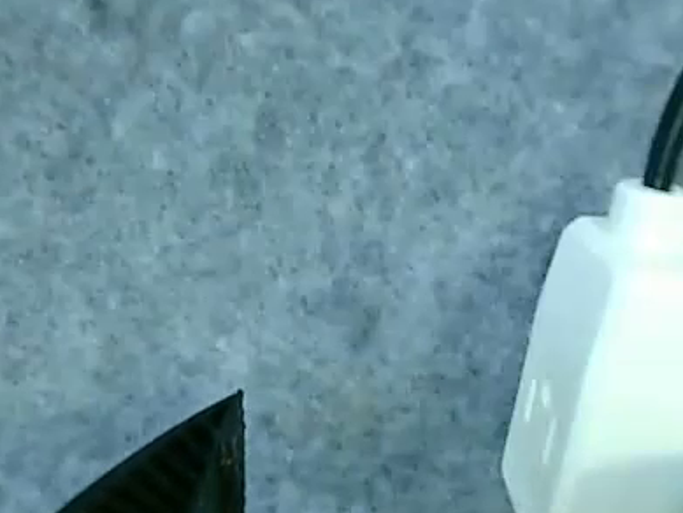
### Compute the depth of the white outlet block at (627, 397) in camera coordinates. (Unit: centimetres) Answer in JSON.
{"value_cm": 10.8}

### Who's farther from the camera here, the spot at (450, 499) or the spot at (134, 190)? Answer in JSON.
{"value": "spot at (450, 499)"}

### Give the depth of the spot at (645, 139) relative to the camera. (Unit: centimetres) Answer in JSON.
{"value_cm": 11.9}

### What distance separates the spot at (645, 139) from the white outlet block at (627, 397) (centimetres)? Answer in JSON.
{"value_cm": 3.8}

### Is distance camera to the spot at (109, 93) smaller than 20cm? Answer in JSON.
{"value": true}

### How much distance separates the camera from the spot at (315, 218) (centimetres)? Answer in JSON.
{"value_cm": 12.0}

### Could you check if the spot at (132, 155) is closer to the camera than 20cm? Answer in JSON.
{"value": true}

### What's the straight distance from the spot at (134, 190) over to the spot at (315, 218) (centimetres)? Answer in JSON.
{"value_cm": 2.7}

